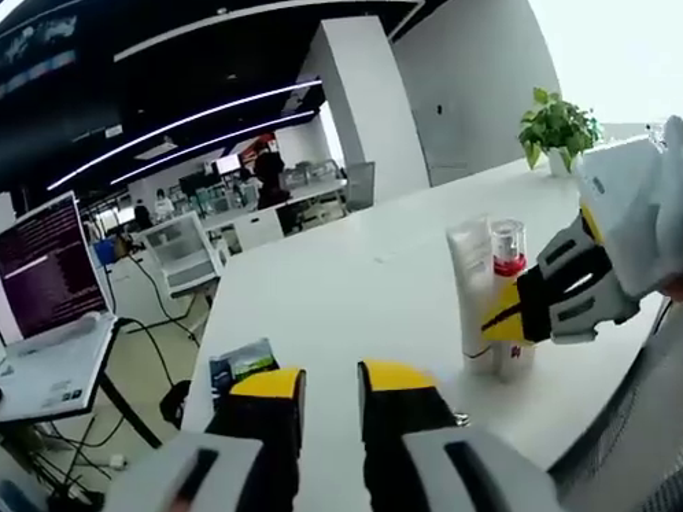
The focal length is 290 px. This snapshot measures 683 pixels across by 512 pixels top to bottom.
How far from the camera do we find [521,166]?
129.1 centimetres

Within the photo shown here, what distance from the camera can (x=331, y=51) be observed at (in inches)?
99.89

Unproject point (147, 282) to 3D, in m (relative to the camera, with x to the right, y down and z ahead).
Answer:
(-1.776, 0.279, 2.231)

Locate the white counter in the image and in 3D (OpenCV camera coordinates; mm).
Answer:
[347, 286], at (14, 67, 639)

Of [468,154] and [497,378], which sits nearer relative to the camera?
[497,378]

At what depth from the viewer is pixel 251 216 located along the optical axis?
7.963 feet

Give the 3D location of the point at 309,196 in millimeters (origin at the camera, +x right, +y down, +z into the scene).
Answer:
(-294, -539, 2604)

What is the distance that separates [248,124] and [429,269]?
5211 mm

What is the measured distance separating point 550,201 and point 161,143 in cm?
583.7

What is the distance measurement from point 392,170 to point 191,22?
2621mm

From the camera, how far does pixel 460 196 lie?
3.525 ft

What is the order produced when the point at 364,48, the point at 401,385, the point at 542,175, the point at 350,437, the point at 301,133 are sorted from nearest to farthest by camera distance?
the point at 401,385, the point at 350,437, the point at 542,175, the point at 364,48, the point at 301,133

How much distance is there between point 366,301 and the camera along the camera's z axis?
1.819ft

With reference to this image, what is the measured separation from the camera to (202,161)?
4.751 metres

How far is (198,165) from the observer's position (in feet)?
15.592

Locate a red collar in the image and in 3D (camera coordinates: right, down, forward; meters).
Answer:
(508,268), at (0.177, 0.016, 0.271)

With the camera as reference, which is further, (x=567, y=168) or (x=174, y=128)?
(x=174, y=128)

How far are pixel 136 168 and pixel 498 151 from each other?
595.2 centimetres

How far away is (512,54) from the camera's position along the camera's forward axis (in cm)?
191.5
